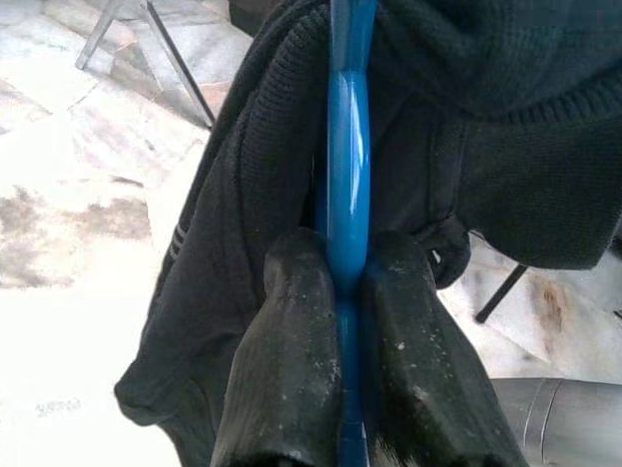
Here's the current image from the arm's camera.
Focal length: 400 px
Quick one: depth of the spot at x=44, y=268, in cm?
76.0 centimeters.

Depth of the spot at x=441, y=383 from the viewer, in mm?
55 millimeters.

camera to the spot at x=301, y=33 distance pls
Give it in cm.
8.9 centimeters.

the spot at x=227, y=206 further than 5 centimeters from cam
Yes.

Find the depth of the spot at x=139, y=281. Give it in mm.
797 millimeters.

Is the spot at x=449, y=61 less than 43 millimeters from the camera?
No.

